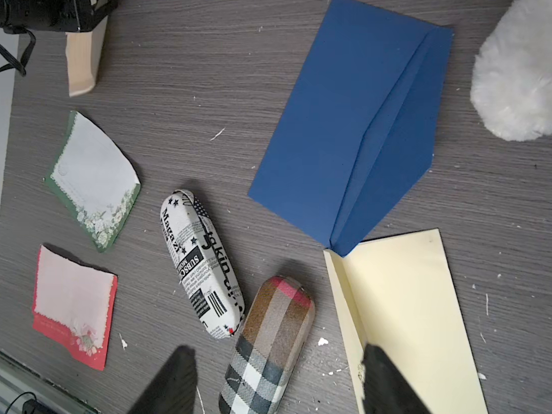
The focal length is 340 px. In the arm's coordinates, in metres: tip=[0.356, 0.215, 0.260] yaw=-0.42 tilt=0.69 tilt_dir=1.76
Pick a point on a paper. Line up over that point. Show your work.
Paper: pixel (348, 156)
Spot straight below the gripper: (400, 251)
Gap right in the image: about -0.047 m
Gap up in the image: about 0.084 m
Image right, in the arm's axes = (cos(yaw), sin(yaw)) = (cos(-0.42), sin(-0.42)) = (0.913, -0.408)
Image up, in the arm's axes = (-sin(yaw), cos(yaw)) = (0.408, 0.913)
Move = gap right * image right + gap up * image up = -0.047 * (0.913, -0.408) + 0.084 * (0.408, 0.913) = (-0.009, 0.096) m
Goal = tip + move = (0.356, 0.215) + (-0.009, 0.096) = (0.347, 0.311) m
Distance to move = sqrt((-0.009)^2 + 0.096^2) = 0.096 m
Lined up before moving (within 0.02 m)? 0.096 >= 0.02, so no
